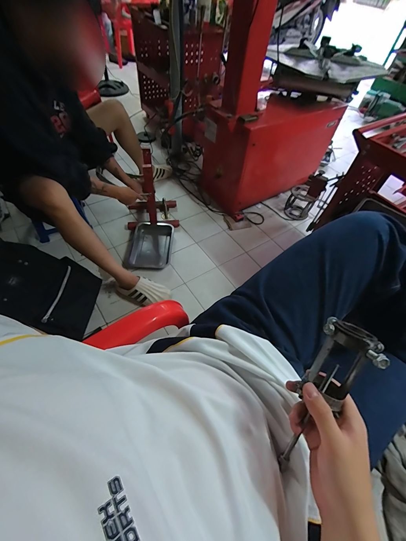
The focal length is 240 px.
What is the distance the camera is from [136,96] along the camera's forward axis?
2259mm

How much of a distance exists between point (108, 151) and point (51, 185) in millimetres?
514

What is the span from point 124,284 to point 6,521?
90.3 cm

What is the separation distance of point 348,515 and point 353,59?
169.5cm

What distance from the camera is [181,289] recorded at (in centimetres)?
117.3

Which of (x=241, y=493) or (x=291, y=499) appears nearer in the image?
(x=241, y=493)

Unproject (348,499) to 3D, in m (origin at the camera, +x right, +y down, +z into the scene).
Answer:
(0.139, 0.218, 0.233)

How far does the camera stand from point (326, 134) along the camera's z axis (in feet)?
4.574

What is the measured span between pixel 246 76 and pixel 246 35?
0.126m

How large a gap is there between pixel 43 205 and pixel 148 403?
30.17 inches

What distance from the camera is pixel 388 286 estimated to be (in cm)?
43.9

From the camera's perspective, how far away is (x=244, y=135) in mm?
1116

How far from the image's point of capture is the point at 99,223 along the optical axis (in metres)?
1.346

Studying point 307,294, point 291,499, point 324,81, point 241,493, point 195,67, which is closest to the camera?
point 241,493

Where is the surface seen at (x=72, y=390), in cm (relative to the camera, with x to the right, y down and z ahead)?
(-12.9, 11.8, 24.1)

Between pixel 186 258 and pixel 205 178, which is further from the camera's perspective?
pixel 205 178

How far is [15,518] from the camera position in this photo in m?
0.153

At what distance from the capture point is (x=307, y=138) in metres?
1.377

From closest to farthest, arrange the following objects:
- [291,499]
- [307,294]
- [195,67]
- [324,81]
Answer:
[291,499], [307,294], [324,81], [195,67]

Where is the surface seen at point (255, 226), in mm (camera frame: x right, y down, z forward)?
(314, -262, 1455)

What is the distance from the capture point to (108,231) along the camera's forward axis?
4.396 feet

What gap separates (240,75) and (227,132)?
23.7 centimetres

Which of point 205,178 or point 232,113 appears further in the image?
point 205,178
